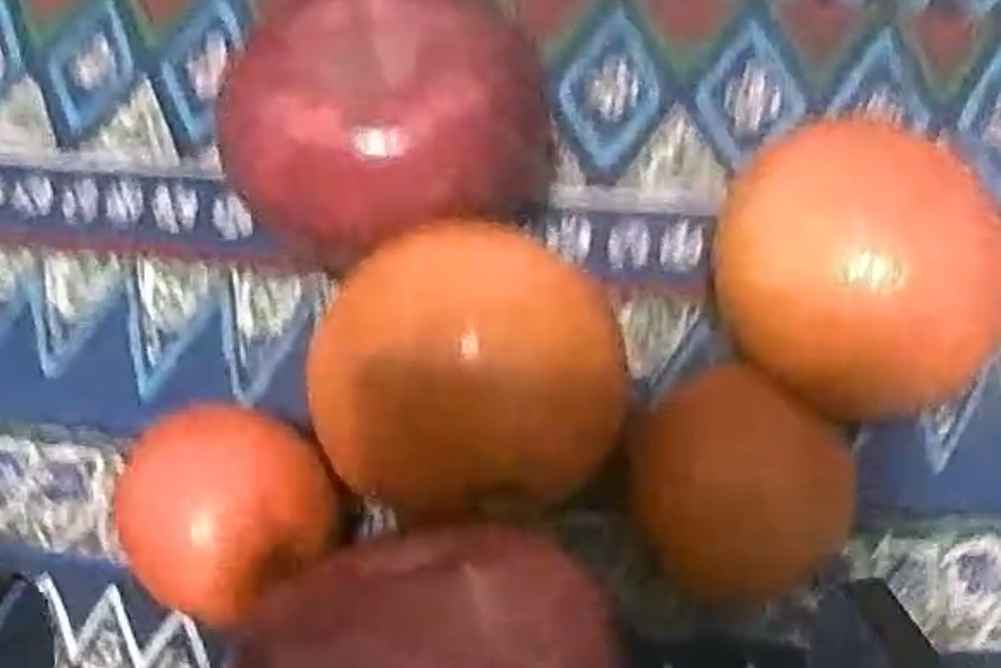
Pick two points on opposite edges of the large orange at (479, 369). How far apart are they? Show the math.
Physical size ≈ 6.0 cm
Endpoints: (306, 383), (625, 358)
Apparent size = sqrt((625 - 306)^2 + (383 - 358)^2) = 320 px
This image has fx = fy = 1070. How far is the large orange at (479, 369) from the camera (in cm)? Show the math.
Distance from the camera = focal length * physical size / apparent size = 1070 * 6.0 / 320 = 20.1 cm
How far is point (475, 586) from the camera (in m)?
0.166
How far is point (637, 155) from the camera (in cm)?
26.0
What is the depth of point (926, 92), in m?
0.251
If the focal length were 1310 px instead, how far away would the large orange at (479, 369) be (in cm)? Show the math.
Distance from the camera = focal length * physical size / apparent size = 1310 * 6.0 / 320 = 24.6 cm
